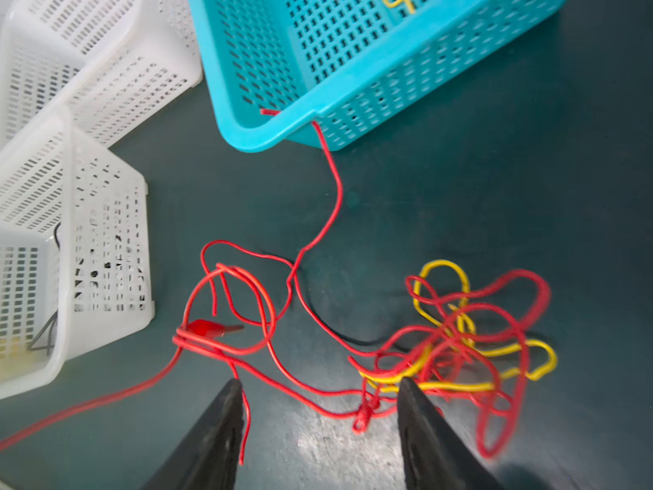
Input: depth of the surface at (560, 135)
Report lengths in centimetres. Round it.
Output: 18 cm
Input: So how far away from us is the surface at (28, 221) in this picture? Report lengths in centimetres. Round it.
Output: 42 cm
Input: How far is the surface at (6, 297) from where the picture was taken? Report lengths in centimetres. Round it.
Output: 41 cm
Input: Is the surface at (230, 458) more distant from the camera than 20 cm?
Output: No
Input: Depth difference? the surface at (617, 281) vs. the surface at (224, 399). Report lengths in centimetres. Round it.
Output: 8 cm
